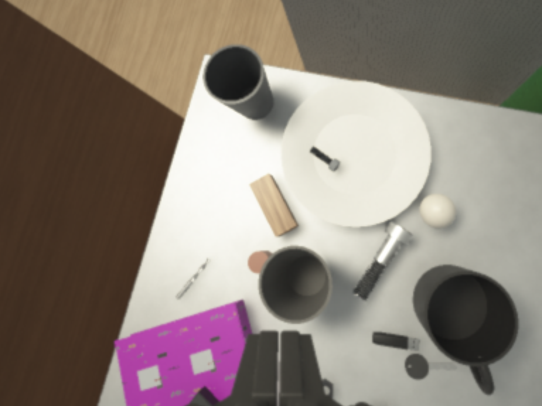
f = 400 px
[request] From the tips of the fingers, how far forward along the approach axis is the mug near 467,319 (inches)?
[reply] About 11.0 inches, forward only.
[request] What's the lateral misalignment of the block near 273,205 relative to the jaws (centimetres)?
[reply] 1.1 centimetres left, more or less.
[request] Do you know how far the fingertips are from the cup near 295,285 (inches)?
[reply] About 13.4 inches straight-line.
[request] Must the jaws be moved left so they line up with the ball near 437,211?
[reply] No
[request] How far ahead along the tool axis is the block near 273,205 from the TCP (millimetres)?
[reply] Approx. 337 millimetres.
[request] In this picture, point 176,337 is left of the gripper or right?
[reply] Left!
